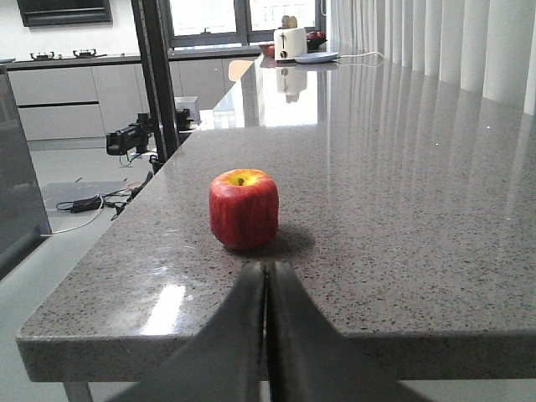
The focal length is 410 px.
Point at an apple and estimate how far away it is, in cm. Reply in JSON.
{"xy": [244, 210], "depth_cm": 34.2}
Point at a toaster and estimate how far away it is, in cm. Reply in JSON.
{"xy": [289, 42], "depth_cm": 214.5}
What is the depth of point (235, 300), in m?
0.094
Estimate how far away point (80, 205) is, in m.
2.734
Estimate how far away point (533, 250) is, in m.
0.341
